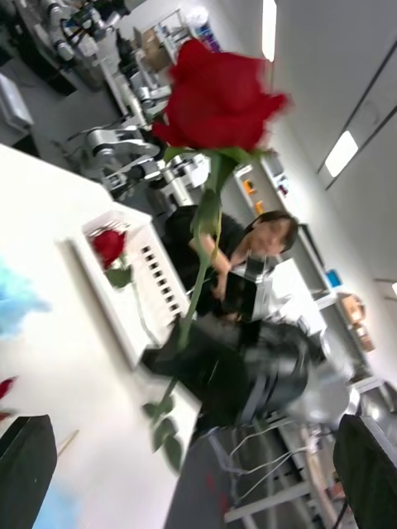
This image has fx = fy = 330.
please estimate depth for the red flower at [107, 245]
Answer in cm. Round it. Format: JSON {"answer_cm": 72}
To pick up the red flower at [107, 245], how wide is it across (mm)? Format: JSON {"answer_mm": 70}
